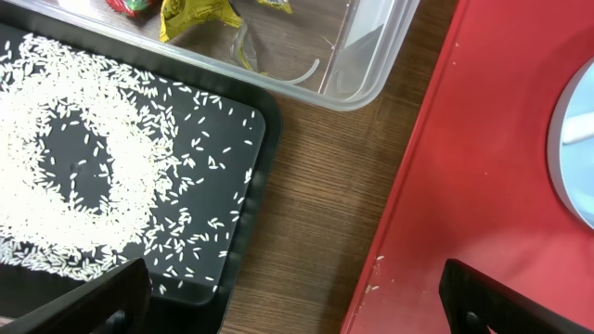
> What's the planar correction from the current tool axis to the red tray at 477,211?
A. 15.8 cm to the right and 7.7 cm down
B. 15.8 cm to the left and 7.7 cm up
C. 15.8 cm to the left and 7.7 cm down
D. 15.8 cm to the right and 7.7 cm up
A
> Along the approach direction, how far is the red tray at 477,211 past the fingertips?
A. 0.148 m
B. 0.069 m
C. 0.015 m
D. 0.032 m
A
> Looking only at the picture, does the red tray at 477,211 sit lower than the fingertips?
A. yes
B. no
B
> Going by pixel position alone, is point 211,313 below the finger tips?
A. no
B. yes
B
